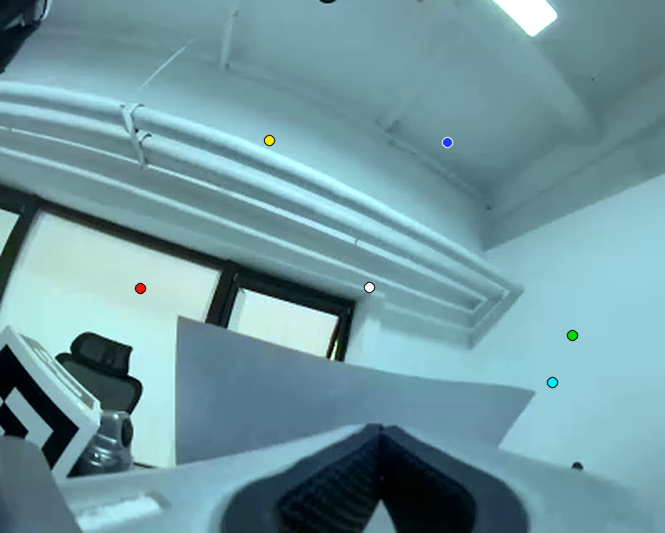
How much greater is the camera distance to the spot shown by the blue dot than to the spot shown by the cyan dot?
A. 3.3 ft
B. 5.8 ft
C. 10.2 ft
A.
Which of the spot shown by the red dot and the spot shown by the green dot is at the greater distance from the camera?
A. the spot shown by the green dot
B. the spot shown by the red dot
B.
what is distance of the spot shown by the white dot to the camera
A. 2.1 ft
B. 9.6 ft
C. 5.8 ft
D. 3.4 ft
C.
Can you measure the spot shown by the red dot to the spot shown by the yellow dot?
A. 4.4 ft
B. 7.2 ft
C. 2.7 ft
A.
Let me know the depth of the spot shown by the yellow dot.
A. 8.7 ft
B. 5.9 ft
B.
